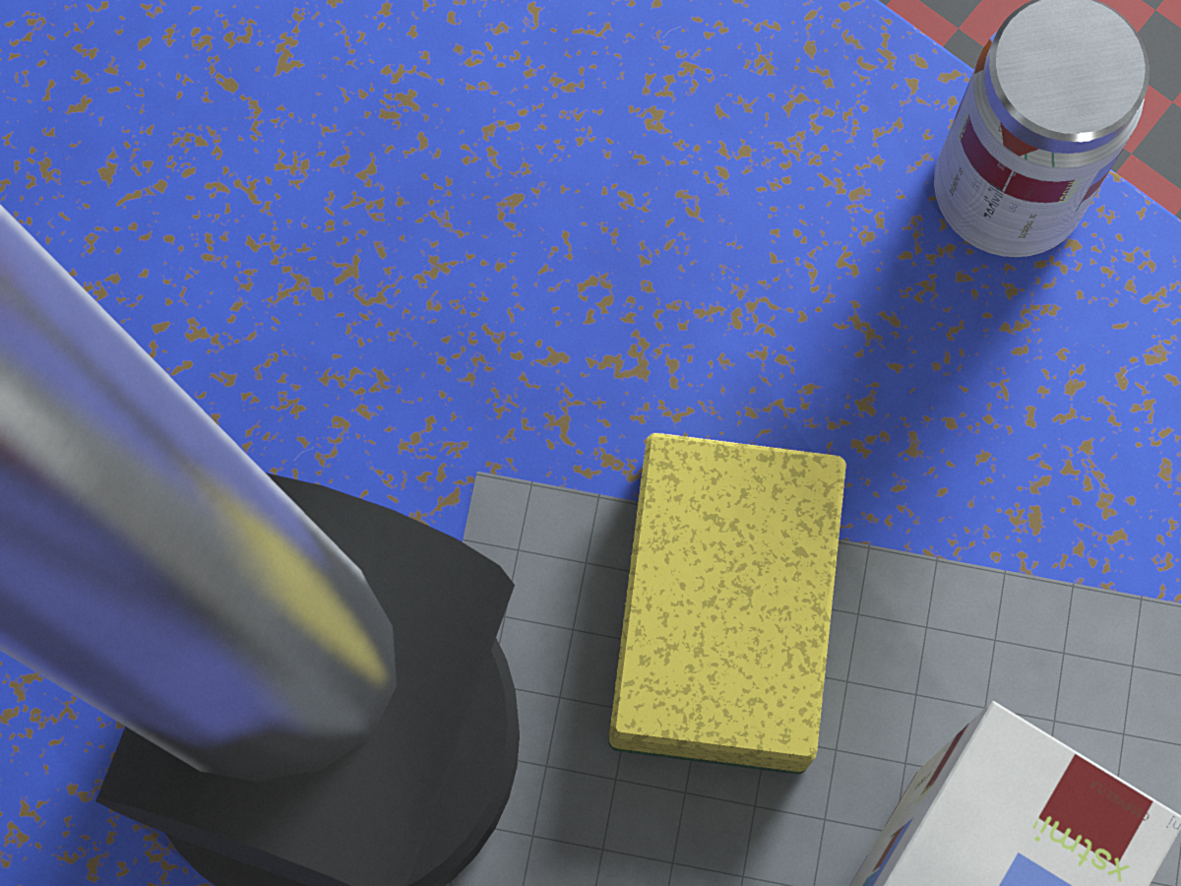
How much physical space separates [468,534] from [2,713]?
185mm

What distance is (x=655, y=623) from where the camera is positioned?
0.870m

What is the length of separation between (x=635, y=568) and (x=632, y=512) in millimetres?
45

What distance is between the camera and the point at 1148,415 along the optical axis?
93.0 centimetres

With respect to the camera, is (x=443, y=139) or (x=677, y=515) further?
(x=443, y=139)

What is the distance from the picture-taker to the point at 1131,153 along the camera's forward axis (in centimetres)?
195.1

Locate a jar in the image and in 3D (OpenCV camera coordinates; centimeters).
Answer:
(1040, 125), at (15.6, -11.0, 83.4)

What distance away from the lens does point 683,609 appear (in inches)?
34.29

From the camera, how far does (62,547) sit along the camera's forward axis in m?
0.537

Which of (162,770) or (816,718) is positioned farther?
(816,718)

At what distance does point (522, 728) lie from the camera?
893 millimetres

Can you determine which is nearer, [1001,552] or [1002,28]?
[1002,28]

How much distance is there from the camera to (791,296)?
3.087ft

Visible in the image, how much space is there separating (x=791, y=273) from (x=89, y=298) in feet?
1.464

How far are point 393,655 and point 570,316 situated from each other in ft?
0.745

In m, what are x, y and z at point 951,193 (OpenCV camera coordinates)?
(0.138, -0.096, 0.924)

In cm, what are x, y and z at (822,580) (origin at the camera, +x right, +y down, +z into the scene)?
(8.4, 5.0, 87.5)

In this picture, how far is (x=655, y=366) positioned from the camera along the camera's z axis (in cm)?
93.2
